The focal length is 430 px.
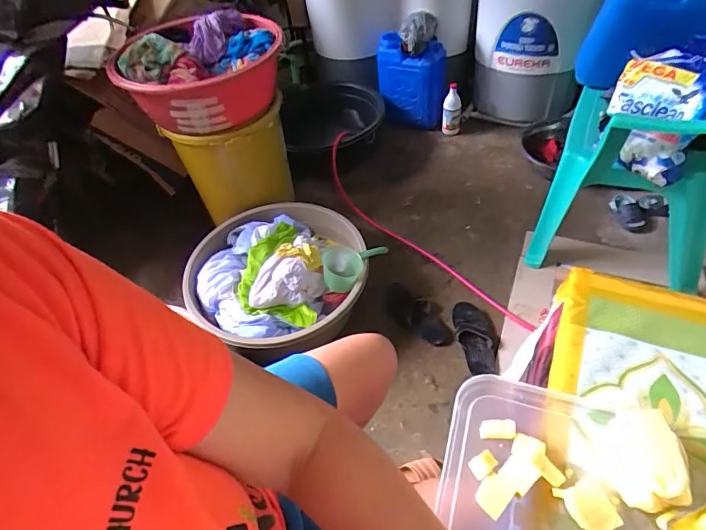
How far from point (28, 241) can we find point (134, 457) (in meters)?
0.117

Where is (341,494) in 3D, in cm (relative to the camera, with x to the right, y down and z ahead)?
(-0.8, 17.1, 32.2)

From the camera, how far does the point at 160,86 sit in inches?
50.56

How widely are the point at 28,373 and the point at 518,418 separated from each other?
0.493 meters

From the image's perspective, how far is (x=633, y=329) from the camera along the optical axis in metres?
0.580

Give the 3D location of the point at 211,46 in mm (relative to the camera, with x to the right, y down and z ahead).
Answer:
(-498, -765, 1509)

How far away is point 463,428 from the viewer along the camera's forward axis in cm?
51.2

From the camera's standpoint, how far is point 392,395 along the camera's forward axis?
1374mm

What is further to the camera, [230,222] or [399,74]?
[399,74]

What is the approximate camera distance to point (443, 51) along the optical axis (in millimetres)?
1919

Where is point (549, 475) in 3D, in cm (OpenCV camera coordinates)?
(20.7, 22.1, 45.2)

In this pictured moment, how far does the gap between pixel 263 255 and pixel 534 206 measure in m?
1.094

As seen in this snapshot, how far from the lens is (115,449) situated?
0.206 metres

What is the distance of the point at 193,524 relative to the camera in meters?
0.228

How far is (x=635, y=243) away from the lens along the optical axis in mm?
1668

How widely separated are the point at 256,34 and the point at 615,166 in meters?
1.273

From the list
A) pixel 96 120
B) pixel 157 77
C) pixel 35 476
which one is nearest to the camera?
pixel 35 476

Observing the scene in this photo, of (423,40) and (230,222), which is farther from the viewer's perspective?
(423,40)

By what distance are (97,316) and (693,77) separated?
1.365m

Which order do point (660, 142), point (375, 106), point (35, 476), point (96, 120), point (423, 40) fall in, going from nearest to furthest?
point (35, 476) < point (660, 142) < point (96, 120) < point (423, 40) < point (375, 106)

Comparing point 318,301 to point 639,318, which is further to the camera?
point 318,301

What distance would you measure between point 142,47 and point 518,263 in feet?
5.004

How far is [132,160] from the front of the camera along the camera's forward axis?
5.665 ft
